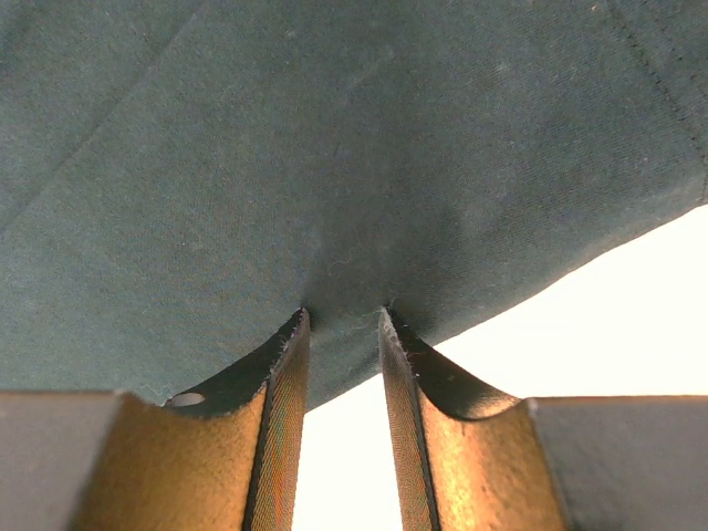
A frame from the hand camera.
closest to lens, point [382, 427] or point [122, 105]: point [122, 105]
point [383, 188] distance from lens (cm): 12.2
depth to point [636, 367] (cm): 15.3
